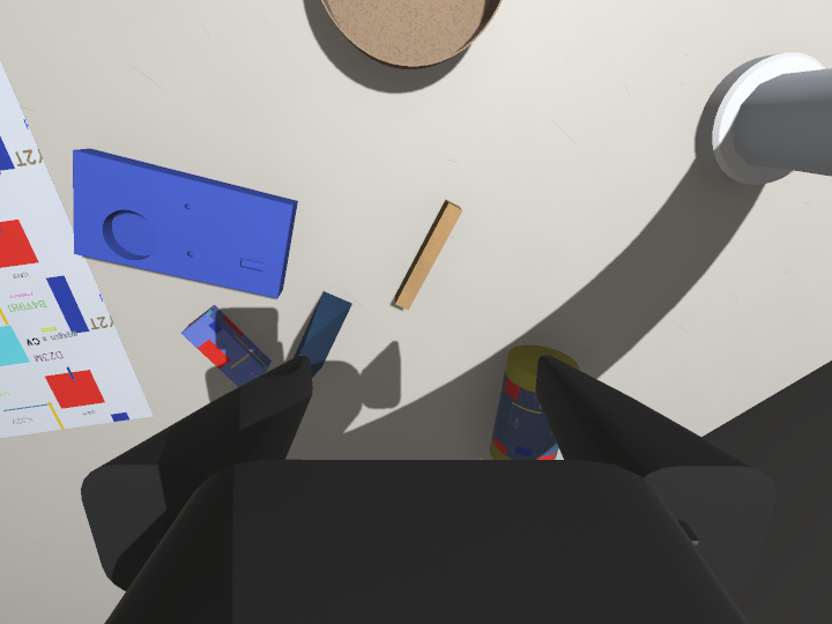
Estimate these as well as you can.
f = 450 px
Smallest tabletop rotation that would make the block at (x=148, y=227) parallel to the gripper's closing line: 16 deg
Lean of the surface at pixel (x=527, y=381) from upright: 50 deg
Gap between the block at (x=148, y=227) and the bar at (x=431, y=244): 9.2 cm
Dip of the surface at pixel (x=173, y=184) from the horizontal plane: 0 deg
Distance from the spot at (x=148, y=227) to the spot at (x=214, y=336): 9.6 cm
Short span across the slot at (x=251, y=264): 0.7 cm
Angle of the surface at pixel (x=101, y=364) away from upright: 90 deg
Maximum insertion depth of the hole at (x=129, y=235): 1.2 cm
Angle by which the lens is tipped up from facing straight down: 23 deg
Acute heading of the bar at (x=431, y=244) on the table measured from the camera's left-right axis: 63 deg
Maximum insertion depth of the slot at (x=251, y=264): 0.3 cm
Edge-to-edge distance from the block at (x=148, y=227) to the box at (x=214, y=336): 2.6 cm
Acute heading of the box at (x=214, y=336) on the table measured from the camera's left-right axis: 54 deg
